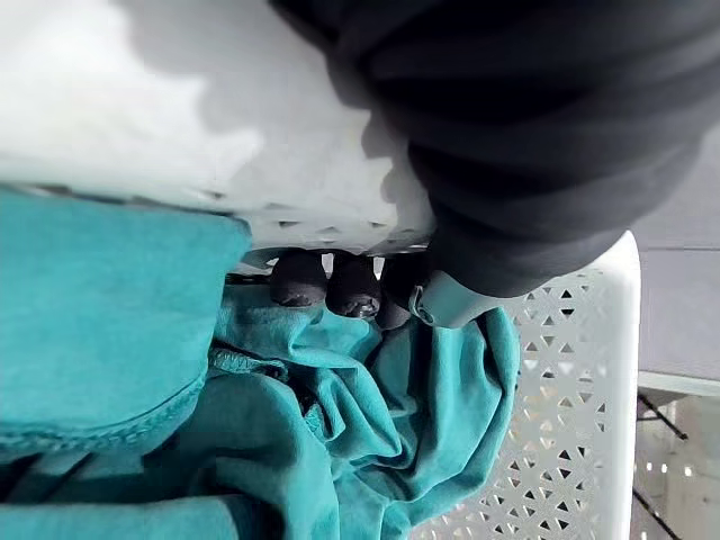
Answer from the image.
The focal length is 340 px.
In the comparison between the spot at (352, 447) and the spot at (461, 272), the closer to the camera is the spot at (461, 272).
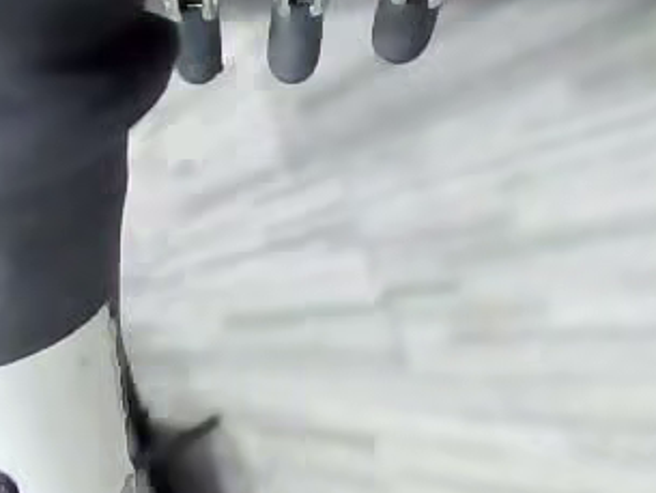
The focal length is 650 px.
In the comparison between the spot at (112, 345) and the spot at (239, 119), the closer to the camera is the spot at (112, 345).
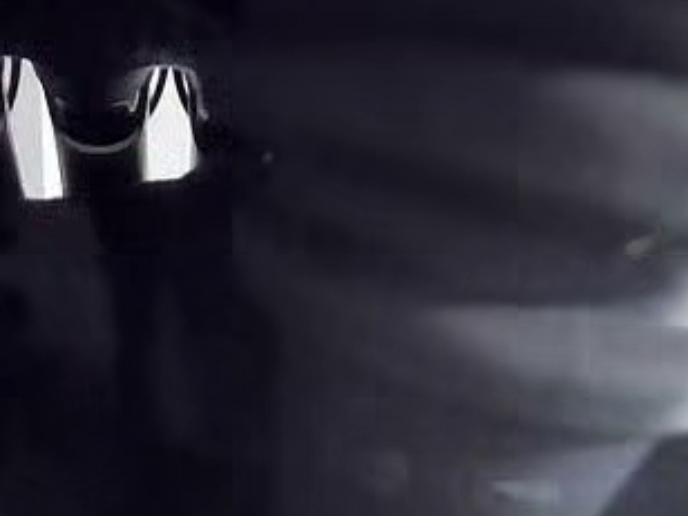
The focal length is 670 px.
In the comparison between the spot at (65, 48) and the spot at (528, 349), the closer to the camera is the spot at (528, 349).
